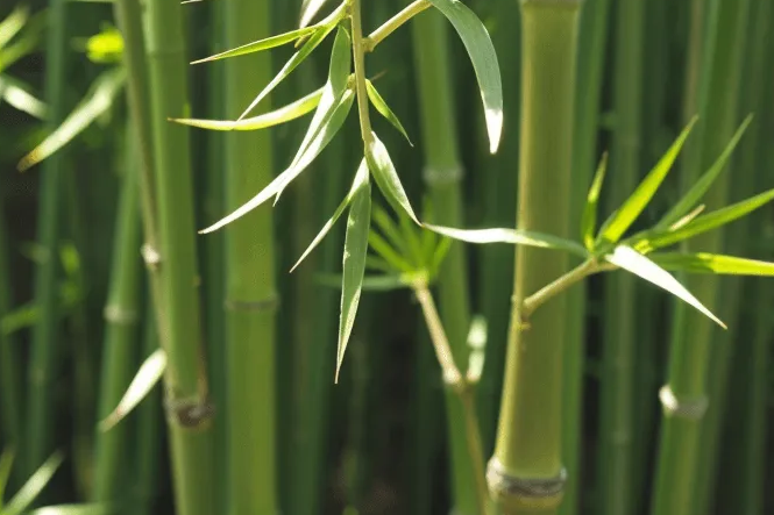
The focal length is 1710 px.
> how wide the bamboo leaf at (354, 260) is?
1.1 cm
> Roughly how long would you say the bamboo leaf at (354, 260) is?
11.6 cm
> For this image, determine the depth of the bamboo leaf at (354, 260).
89.8 cm
